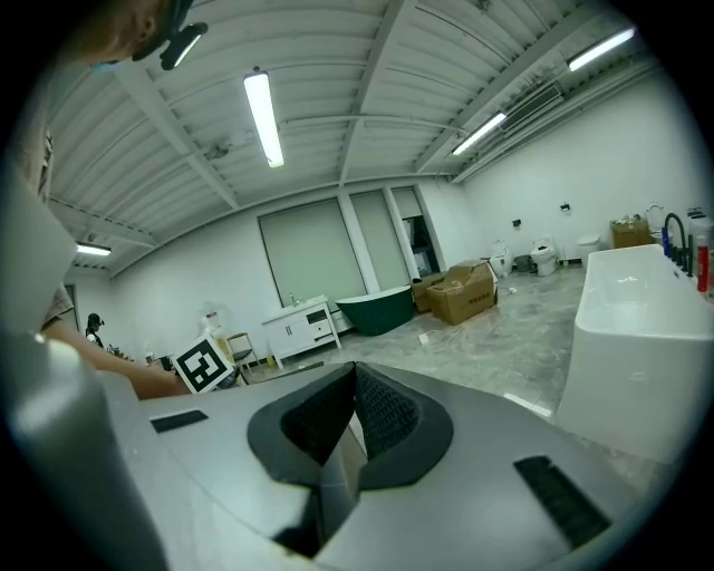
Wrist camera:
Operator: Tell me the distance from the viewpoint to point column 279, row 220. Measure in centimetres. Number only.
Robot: 286.3
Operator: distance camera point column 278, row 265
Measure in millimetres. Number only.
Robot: 2832
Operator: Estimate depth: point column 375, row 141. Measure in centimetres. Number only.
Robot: 220.3
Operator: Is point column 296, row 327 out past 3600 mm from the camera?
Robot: No
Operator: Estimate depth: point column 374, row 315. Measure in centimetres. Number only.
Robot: 239.4
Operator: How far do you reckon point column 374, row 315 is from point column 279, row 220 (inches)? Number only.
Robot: 93.8
